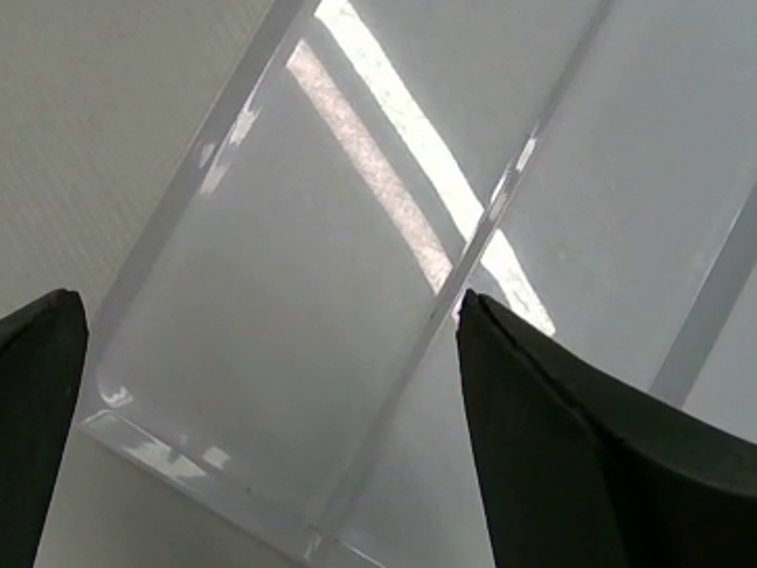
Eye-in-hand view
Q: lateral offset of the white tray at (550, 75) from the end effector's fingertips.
right: 9.7 centimeters
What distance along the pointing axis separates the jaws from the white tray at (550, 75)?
~15.3 centimeters
